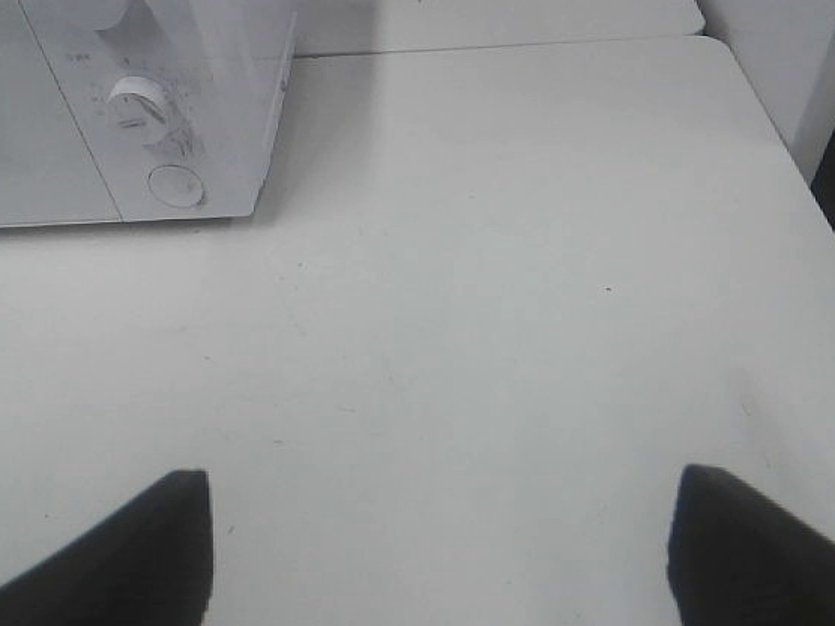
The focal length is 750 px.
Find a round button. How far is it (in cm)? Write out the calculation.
Position in the image: (176, 186)
Endpoints: (149, 186), (203, 186)
Apparent size = 203 - 149 = 54 px
Real size ≈ 3.6 cm
Depth = focal length * real size / apparent size = 750 * 3.6 / 54 = 50.0 cm
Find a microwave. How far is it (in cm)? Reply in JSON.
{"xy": [113, 107], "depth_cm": 44.2}
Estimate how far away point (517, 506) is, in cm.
38.9
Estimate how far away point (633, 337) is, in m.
0.462
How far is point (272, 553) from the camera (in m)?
0.379
